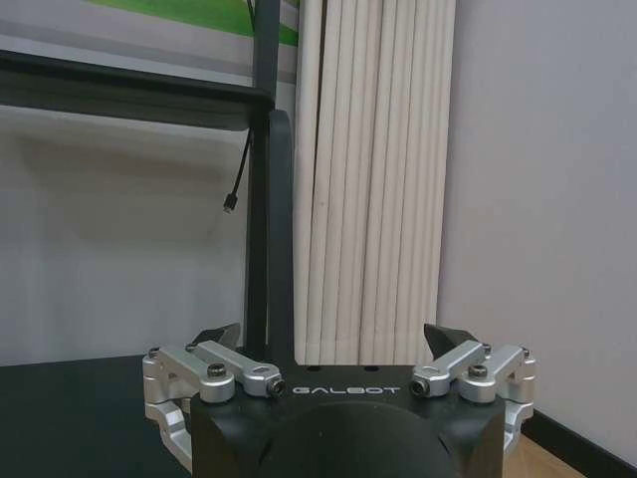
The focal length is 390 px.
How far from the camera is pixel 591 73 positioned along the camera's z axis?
64.8cm

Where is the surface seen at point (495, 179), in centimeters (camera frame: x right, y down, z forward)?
(38.5, -13.3, 82.0)

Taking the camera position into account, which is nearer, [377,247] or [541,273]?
[541,273]

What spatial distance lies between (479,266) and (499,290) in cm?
6.9

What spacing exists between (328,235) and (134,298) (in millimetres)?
434

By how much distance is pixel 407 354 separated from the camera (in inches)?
36.80

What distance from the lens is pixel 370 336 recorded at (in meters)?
0.892

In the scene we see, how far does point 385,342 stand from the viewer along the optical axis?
35.78 inches

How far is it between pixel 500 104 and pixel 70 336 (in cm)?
100.8

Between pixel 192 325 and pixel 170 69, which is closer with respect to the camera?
pixel 170 69

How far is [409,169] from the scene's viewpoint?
0.873 meters

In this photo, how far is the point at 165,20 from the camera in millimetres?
778

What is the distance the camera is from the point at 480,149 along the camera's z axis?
0.854m

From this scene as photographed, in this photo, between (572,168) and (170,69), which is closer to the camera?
(572,168)

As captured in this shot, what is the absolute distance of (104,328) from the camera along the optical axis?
0.813m

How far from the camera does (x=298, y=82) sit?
81.0cm

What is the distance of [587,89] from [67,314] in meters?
1.051

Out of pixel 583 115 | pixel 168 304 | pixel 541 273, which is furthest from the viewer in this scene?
pixel 168 304

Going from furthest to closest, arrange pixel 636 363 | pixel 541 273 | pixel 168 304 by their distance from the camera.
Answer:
pixel 168 304
pixel 541 273
pixel 636 363

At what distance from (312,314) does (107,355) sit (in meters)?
0.439

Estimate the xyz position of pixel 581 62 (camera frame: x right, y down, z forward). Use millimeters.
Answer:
(461, -310, 662)

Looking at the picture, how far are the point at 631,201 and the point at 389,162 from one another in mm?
428

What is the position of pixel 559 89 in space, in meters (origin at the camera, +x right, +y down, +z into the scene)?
(0.445, -0.277, 0.695)
